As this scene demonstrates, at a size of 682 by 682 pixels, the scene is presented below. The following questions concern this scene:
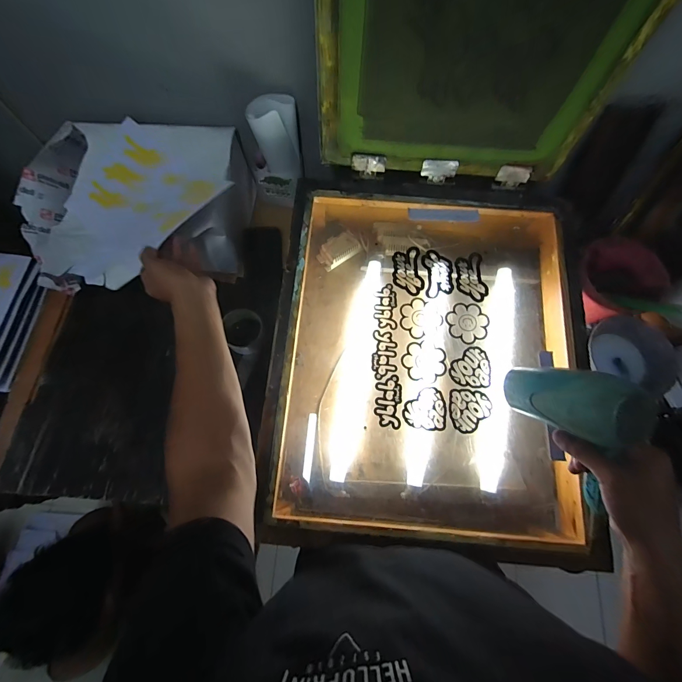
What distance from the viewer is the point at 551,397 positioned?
1.168ft

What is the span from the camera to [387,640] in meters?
0.206

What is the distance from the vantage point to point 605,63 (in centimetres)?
42.8

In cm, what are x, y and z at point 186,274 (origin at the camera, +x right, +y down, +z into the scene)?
(-20.9, -8.9, 44.6)

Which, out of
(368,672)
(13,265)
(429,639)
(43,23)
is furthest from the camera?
(13,265)

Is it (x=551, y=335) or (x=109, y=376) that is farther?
(x=109, y=376)

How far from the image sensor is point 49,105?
61.7 centimetres

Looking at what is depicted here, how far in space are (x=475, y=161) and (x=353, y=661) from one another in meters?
0.654

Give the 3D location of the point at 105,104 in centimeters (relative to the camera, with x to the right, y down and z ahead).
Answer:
(-43.8, -44.1, 61.6)

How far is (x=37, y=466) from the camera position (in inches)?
24.37

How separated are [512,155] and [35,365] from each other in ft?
3.223

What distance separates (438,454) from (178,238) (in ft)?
1.881

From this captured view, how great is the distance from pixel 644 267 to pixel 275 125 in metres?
0.718

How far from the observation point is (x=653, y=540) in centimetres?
29.8

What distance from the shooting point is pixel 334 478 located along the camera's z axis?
56.3 centimetres

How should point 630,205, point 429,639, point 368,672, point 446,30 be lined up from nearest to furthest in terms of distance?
1. point 368,672
2. point 429,639
3. point 446,30
4. point 630,205

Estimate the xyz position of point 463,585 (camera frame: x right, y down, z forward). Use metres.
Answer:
(0.107, 0.215, 0.291)

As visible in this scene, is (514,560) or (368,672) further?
(514,560)

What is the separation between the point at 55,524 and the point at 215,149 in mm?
1598

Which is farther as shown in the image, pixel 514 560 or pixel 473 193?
pixel 473 193

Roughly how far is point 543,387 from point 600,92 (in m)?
0.427

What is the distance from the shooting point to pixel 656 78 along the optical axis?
1.719 ft

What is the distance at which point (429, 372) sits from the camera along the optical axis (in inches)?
20.41
